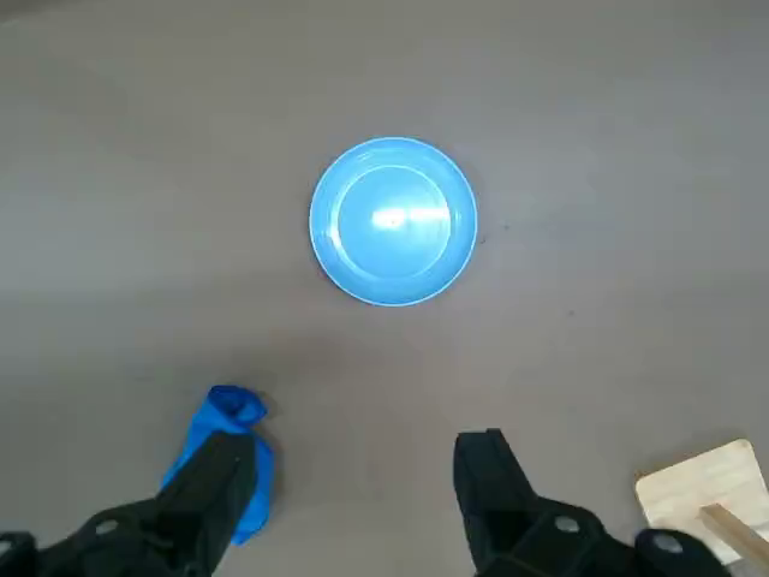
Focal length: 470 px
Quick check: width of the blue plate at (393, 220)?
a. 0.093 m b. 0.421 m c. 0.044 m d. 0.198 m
d.
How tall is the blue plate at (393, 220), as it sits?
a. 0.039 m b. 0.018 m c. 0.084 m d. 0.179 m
b.
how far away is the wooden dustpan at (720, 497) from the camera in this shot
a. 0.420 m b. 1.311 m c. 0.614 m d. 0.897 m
c.
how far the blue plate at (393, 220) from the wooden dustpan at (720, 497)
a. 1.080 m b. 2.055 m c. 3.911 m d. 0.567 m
d.
